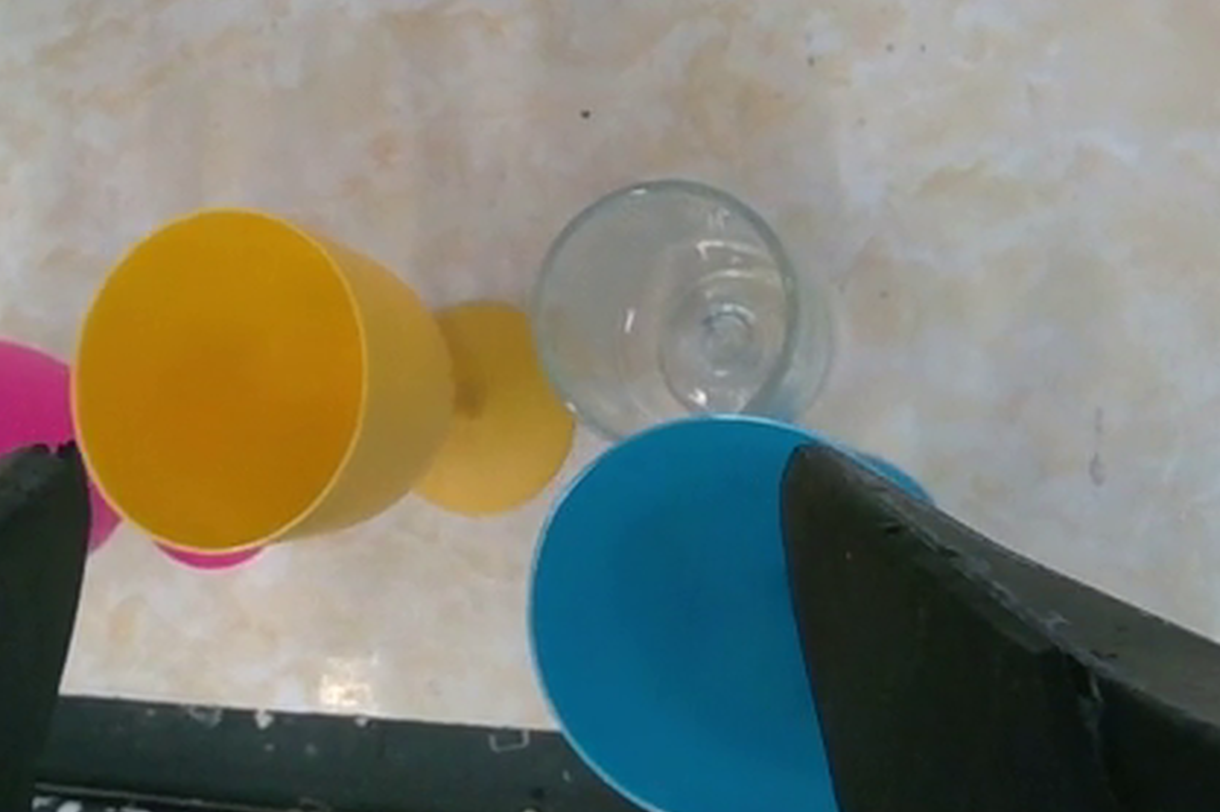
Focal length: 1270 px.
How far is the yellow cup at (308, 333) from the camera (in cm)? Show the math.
Real size ≈ 7.3 cm
Edge pixels: (290, 222), (340, 527)
Size in the image = √((340 − 290)² + (527 − 222)²) = 309 px
Distance = focal length × real size ÷ size in the image = 1270 × 7.3 ÷ 309 = 30.0 cm
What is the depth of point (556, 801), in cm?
43.7
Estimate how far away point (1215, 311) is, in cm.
36.4
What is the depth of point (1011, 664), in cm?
8.9
